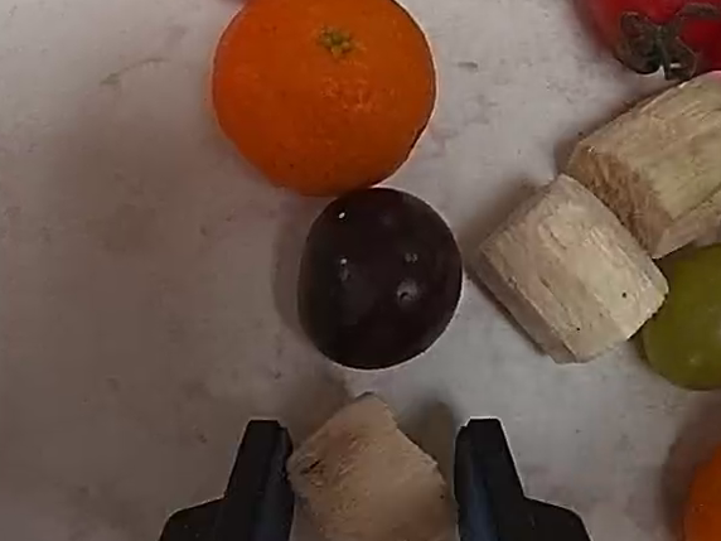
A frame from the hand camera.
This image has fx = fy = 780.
If the pale sugarcane chunk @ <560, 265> got shoved away from the green tomato @ <714, 328>, would it move to the right from the camera's view?
=> no
In a mirrored copy of this image, which would be further right, the dark fruit @ <378, 271> or the pale sugarcane chunk?
=> the dark fruit
Excluding the object nearer the left edge of the view, which one remains, the green tomato @ <714, 328> or the dark fruit @ <378, 271>?
=> the green tomato
Which of the dark fruit @ <378, 271> or the orange @ <322, 72> leaves more empty space between itself and the top of the image?
=> the dark fruit
